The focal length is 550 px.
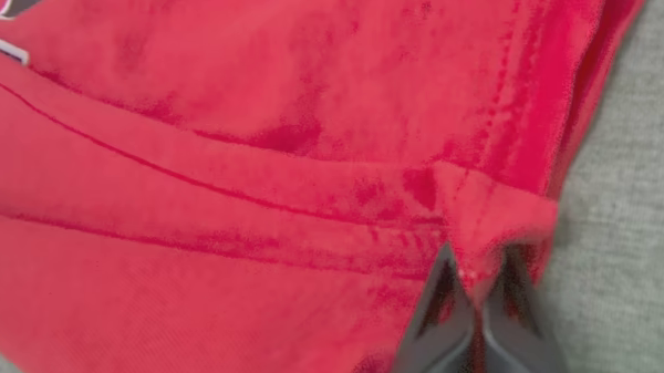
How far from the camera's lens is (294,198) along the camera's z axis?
0.371ft

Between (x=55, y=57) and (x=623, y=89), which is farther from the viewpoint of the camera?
(x=55, y=57)

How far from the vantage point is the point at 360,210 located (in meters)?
0.106

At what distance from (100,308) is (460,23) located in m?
0.096

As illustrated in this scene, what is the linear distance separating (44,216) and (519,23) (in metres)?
0.116

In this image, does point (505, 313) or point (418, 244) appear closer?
point (505, 313)

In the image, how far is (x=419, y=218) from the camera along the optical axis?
0.329ft

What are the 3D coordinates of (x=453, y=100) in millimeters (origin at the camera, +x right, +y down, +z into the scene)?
(23, -17, 104)

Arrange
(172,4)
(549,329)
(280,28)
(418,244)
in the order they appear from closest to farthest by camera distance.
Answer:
1. (549,329)
2. (418,244)
3. (280,28)
4. (172,4)

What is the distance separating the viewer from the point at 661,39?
0.089 meters

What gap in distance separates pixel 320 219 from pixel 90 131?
6.3 cm

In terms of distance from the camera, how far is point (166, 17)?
146 millimetres

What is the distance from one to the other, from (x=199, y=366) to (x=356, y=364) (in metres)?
0.033

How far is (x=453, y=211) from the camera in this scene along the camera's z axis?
0.303ft

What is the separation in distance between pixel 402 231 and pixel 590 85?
0.143ft

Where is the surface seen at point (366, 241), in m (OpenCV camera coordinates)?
(0.006, 0.010, 0.104)

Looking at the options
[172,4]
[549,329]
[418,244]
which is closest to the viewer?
[549,329]

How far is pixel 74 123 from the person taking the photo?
0.144m

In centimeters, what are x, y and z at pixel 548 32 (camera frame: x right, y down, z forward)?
(3.9, -2.9, 9.7)

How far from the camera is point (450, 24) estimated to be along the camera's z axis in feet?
0.352

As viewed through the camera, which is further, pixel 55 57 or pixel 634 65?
pixel 55 57

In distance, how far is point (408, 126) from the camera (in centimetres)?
10.7

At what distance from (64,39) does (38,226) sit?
4.8 cm
